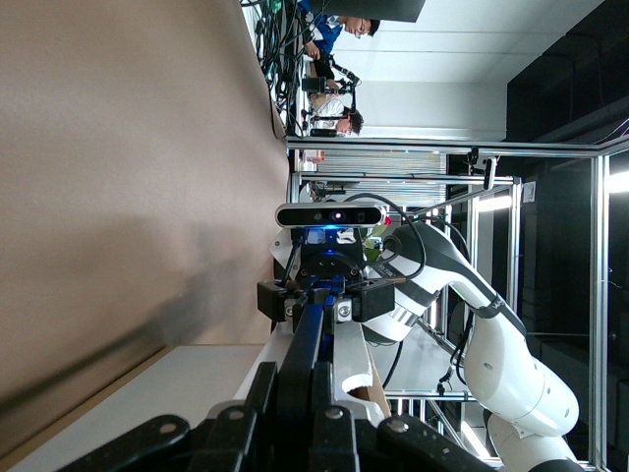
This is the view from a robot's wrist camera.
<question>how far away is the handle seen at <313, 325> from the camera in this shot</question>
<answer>Estimated at 18.8 centimetres.</answer>
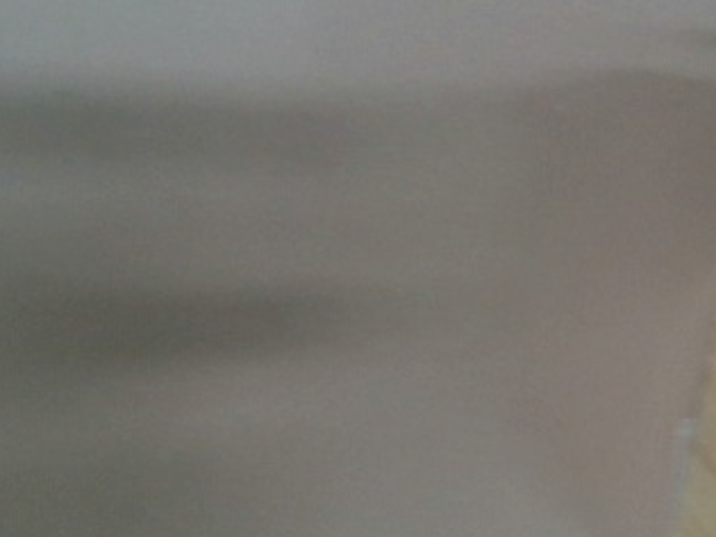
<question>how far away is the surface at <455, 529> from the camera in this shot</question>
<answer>Estimated at 52.7 centimetres.</answer>
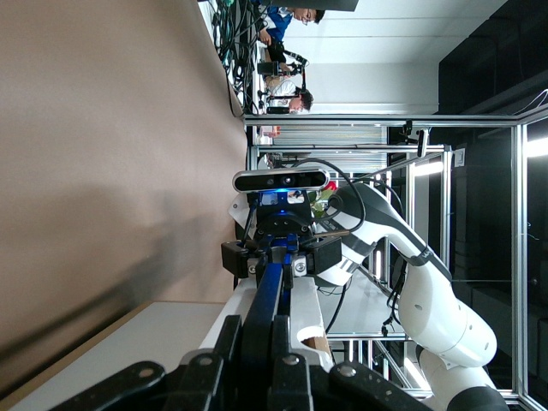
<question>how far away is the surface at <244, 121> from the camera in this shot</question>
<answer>Estimated at 134.8 centimetres.</answer>
